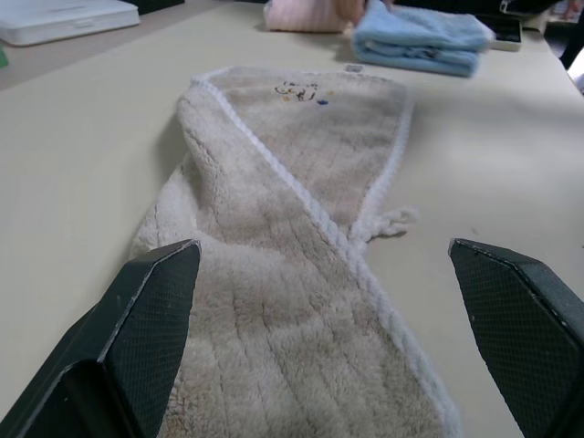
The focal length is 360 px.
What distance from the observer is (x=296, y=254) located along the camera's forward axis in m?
0.183

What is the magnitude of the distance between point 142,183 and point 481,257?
8.23 inches

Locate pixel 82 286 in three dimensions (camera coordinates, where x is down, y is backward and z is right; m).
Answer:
(0.031, -0.168, -0.099)

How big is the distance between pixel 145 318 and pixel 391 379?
0.102 metres

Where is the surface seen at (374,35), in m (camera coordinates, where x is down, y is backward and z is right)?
(-0.232, -0.447, 0.102)

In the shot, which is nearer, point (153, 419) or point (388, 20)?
point (153, 419)

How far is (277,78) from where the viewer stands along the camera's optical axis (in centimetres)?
39.2

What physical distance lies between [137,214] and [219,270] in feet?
0.243

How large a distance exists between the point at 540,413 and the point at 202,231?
0.514ft

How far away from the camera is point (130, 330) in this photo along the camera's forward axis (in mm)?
62

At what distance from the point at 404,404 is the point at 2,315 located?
17.2 cm

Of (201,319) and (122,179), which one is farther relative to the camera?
(122,179)

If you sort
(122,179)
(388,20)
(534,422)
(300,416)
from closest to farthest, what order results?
(534,422) → (300,416) → (122,179) → (388,20)

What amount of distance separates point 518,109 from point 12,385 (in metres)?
0.434

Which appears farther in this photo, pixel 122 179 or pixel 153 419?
pixel 122 179

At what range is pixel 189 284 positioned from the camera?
0.303ft

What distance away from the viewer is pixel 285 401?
0.420 ft

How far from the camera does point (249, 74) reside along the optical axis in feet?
1.287

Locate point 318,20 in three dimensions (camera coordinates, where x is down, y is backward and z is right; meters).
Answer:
(-0.315, -0.562, 0.040)

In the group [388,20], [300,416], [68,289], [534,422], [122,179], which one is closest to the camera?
[534,422]

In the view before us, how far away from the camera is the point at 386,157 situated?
0.269 meters

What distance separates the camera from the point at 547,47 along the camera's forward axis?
0.530m

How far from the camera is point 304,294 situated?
164 millimetres
